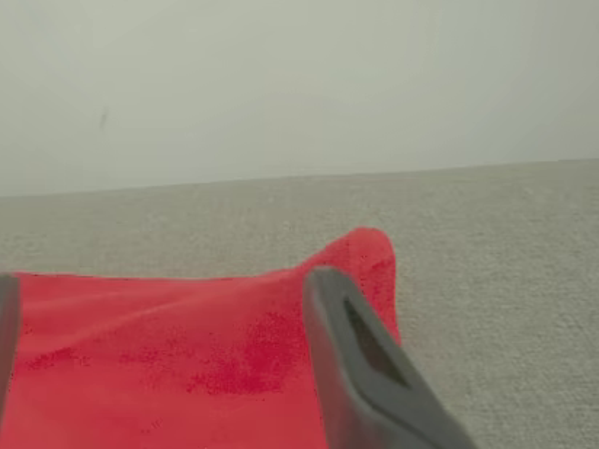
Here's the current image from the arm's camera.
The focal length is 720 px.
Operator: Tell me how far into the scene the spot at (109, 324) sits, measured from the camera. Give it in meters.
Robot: 0.27 m
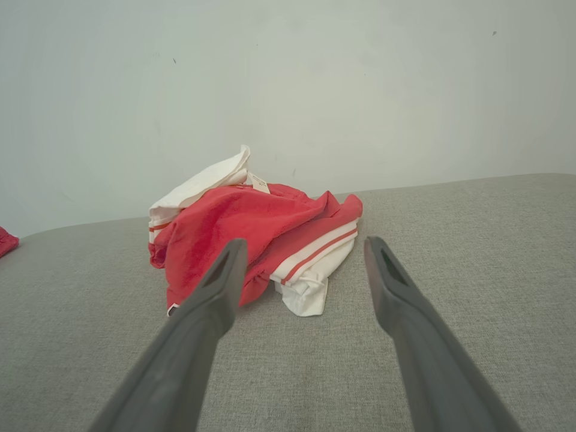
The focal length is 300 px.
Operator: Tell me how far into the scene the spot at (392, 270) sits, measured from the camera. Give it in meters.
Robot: 0.09 m
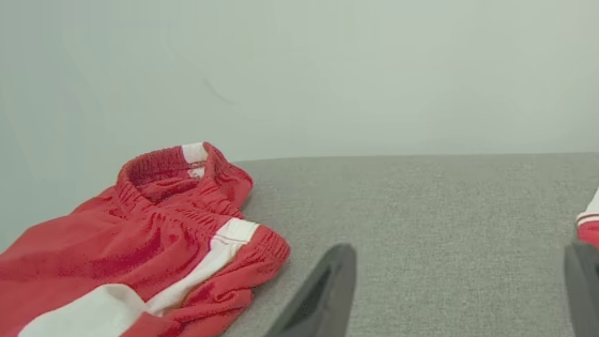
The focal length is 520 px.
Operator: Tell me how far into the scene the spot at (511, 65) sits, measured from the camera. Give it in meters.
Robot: 0.56 m
